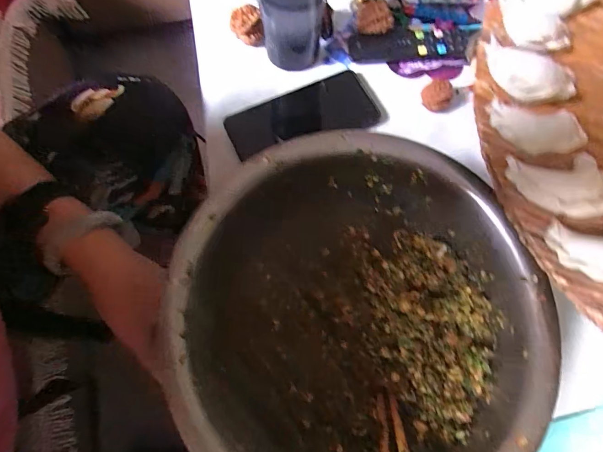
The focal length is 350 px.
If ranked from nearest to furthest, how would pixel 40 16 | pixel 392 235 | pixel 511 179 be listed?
pixel 511 179 → pixel 392 235 → pixel 40 16

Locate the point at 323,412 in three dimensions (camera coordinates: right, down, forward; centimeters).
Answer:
(1.8, 15.0, 28.6)

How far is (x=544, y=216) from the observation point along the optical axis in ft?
0.700

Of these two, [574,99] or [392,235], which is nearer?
[574,99]

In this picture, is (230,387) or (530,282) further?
(230,387)

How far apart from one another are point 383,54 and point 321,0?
0.097 meters

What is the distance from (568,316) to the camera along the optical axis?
329 millimetres

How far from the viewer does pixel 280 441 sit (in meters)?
0.280

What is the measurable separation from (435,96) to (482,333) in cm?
25.0

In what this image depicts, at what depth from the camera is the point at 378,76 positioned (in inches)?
16.37

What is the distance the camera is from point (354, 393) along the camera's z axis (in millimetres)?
286

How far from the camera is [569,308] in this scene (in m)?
0.332

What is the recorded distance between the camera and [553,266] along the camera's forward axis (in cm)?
20.9

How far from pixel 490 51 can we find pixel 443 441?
0.285 m

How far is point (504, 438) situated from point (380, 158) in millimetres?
214

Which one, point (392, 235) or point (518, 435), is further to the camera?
point (392, 235)

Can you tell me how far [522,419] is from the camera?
22.3cm

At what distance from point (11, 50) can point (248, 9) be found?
1.759 feet

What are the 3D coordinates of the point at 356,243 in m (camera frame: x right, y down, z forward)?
(0.053, 0.017, 0.335)

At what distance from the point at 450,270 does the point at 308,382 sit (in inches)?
6.13

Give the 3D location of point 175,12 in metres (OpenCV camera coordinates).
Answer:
(-0.337, -0.574, 0.953)

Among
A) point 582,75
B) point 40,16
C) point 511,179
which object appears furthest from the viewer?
point 40,16

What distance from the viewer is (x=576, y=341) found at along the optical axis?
0.325 metres
